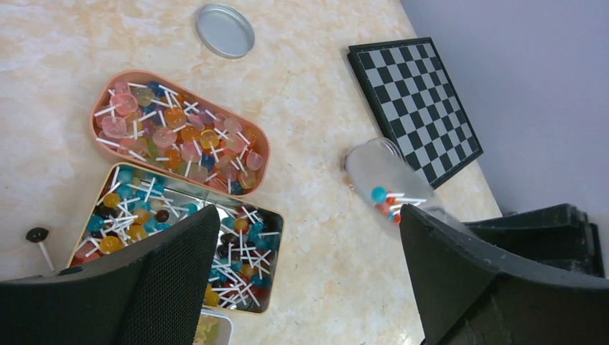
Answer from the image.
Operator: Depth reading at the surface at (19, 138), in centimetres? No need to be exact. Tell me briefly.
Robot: Approximately 29 cm.
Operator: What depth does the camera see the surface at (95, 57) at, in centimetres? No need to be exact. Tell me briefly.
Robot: Roughly 35 cm from the viewpoint.
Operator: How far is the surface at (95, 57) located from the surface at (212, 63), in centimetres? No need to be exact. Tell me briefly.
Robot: Around 14 cm.
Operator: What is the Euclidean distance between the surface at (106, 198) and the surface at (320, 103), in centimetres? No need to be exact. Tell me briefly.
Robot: Around 35 cm.
